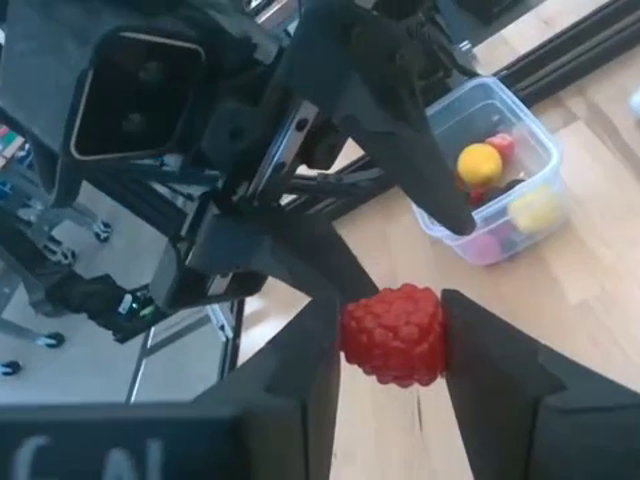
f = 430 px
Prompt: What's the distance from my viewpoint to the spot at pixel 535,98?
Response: ~463 mm

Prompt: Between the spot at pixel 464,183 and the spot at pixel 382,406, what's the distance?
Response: ~232 mm

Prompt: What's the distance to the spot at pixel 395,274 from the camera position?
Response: ~462 mm

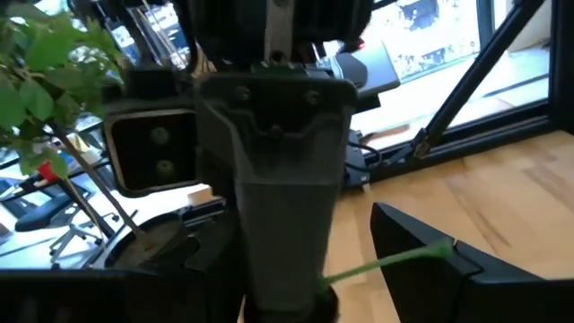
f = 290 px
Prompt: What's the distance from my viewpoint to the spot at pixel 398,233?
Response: ~83 mm

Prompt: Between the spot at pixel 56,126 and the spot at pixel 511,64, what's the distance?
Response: ~3044 mm

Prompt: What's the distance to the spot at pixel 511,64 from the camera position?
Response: ~2381 mm

